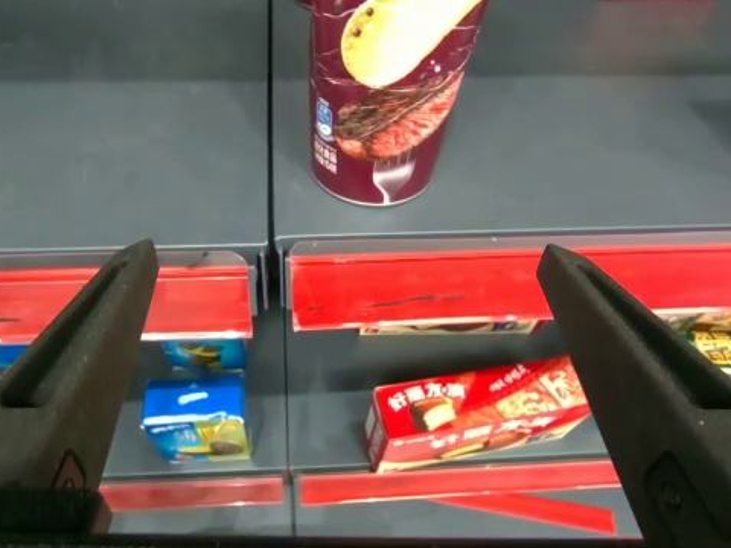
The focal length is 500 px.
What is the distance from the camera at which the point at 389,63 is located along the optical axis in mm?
185

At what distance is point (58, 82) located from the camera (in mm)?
299

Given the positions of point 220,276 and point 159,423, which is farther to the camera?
point 159,423

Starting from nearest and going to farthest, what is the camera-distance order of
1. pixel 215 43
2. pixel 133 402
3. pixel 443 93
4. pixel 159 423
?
pixel 443 93
pixel 215 43
pixel 159 423
pixel 133 402

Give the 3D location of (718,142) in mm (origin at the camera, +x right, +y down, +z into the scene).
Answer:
(193, -73, 291)

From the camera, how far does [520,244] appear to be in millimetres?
238

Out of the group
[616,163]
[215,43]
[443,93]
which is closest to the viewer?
[443,93]

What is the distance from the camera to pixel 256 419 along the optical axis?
55.1cm

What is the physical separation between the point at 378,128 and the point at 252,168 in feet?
0.275

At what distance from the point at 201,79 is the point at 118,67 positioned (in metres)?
0.060

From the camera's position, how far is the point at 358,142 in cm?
21.3

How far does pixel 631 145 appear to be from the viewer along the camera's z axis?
284 millimetres

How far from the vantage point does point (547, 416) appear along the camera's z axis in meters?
0.500

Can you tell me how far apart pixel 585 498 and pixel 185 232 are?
0.835 m

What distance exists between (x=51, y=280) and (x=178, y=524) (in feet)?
1.402

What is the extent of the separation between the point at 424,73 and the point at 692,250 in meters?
0.157

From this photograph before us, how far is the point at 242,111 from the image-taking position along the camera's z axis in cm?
29.0

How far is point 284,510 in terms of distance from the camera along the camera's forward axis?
54.3cm

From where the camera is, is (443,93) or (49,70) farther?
(49,70)

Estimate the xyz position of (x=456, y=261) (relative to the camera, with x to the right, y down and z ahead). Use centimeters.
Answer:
(4.1, -0.6, 23.2)

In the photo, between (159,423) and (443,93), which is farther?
(159,423)

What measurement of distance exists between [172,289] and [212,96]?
0.142 meters

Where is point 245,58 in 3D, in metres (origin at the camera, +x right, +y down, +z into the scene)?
(-0.080, -0.145, 0.325)
